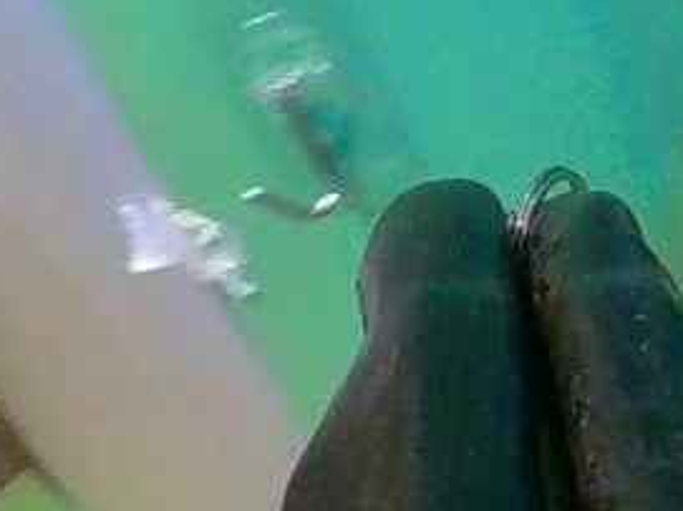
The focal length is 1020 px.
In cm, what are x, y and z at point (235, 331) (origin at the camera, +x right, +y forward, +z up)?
(-3.3, 32.4, -2.3)

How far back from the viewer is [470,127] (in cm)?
17.2

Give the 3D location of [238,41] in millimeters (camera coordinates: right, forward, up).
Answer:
(-22, 212, 45)

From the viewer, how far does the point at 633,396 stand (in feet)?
0.214

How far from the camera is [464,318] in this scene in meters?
0.072

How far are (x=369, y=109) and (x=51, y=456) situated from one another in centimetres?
67.2

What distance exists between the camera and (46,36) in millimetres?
302

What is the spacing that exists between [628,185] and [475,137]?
1.28 inches

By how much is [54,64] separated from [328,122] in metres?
0.140

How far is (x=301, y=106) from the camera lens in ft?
0.682

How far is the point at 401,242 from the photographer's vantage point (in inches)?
3.39

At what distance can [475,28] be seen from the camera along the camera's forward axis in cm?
15.7

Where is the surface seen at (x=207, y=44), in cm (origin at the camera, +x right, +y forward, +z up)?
(-2.9, 22.2, 4.6)

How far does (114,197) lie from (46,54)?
0.052 meters

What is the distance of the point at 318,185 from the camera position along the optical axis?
219 mm

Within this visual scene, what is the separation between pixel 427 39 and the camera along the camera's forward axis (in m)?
0.167
